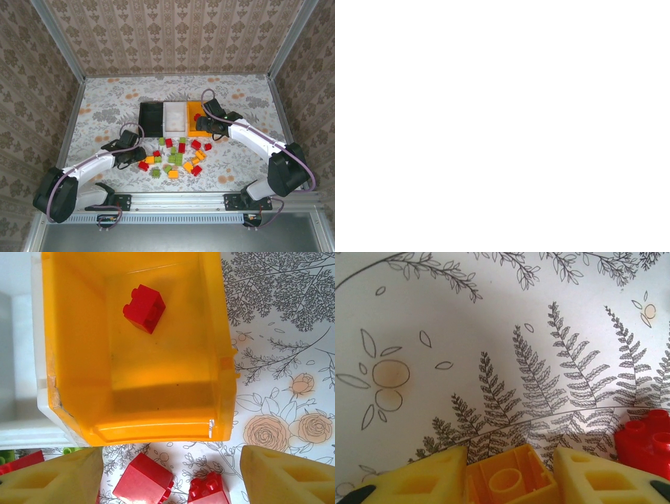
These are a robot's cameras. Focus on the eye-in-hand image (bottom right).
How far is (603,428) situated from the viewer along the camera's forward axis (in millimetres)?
122

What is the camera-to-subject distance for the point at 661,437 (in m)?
0.10

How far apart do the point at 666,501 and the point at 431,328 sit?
8.9 cm

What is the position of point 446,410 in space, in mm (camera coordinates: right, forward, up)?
(-23, 97, -13)

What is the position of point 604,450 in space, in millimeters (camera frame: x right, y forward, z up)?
(55, 125, -39)

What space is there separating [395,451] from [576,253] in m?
0.11

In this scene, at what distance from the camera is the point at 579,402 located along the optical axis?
0.376 ft

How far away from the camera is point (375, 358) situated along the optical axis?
86 mm

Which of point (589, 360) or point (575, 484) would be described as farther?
point (589, 360)

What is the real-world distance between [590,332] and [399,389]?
88 millimetres

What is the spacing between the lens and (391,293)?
0.08 m

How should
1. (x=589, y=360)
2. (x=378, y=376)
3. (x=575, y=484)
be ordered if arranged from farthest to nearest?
(x=589, y=360), (x=378, y=376), (x=575, y=484)

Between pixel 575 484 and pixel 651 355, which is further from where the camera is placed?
pixel 651 355

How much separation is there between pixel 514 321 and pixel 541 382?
0.03 meters

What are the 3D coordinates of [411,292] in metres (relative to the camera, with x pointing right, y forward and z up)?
(-0.033, 0.085, 0.031)

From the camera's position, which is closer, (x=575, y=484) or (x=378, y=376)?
(x=575, y=484)

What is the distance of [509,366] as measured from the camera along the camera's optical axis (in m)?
0.10

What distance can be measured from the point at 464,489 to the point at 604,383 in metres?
0.08

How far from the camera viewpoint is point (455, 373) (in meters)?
0.10

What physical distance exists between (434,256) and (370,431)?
0.07 m

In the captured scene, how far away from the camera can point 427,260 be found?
0.09m

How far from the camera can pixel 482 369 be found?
98 mm

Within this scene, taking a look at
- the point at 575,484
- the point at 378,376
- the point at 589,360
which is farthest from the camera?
the point at 589,360
